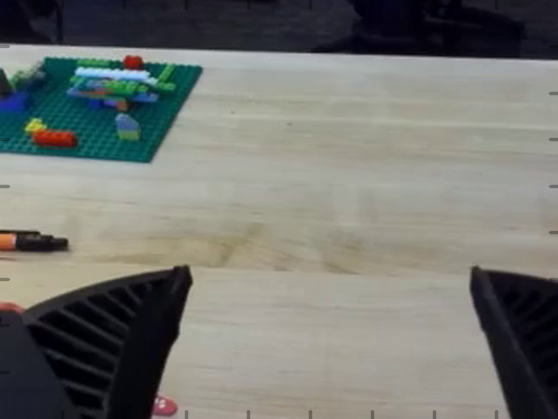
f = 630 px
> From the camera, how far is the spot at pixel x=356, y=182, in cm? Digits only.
47.4
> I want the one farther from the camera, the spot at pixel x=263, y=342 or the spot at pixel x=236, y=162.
spot at pixel x=236, y=162
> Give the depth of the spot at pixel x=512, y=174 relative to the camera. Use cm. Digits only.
47.3
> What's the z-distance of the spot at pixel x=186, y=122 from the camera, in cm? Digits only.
54.9
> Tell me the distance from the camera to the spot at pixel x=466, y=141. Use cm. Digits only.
50.9
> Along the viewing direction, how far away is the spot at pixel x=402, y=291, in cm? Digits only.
38.6
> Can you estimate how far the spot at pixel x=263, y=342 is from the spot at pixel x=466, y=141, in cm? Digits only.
25.7
